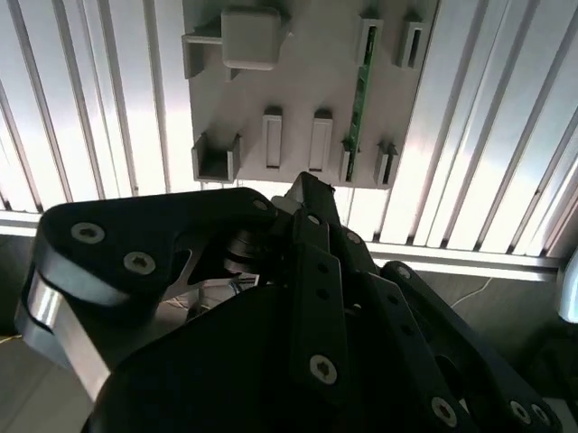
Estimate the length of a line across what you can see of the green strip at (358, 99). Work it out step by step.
Real size ≈ 13.5 cm
Edge pixels: (345, 180), (370, 27)
Size in the image = sqrt((370 - 345)^2 + (180 - 27)^2) = 155 px
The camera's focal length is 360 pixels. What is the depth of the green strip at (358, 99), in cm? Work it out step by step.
Depth = focal length * real size / size in the image = 360 * 13.5 / 155 = 31.4 cm
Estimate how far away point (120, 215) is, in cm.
8.3
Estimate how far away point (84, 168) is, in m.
0.388
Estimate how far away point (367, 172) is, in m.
0.366
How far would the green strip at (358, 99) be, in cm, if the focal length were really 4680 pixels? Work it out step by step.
Depth = focal length * real size / size in the image = 4680 * 13.5 / 155 = 407.6 cm
